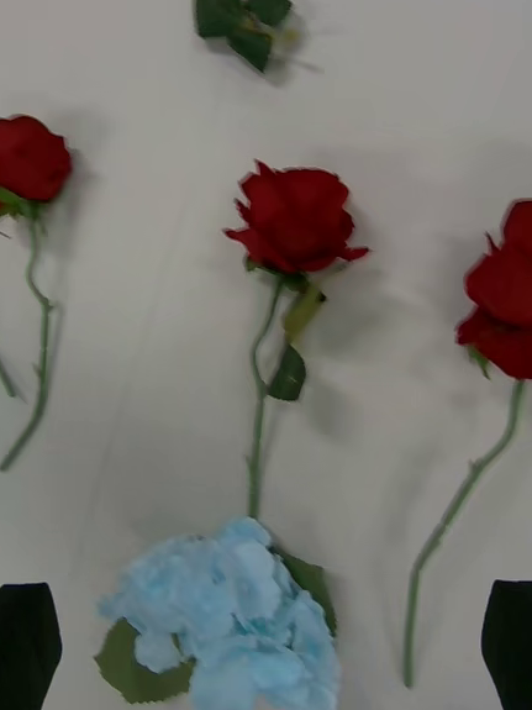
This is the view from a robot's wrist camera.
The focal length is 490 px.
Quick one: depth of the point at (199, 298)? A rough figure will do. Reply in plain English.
Relative to the camera, the point at (199, 298) sits at a depth of 37 centimetres.
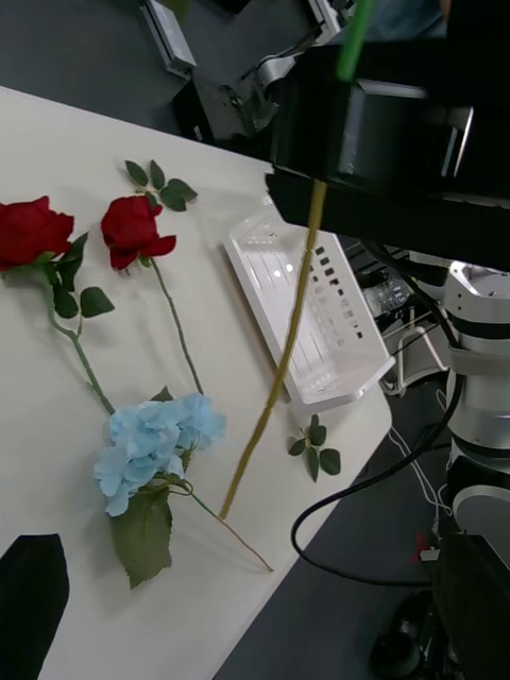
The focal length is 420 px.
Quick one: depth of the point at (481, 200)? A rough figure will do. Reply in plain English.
Relative to the camera, the point at (481, 200) sits at a depth of 13 centimetres.
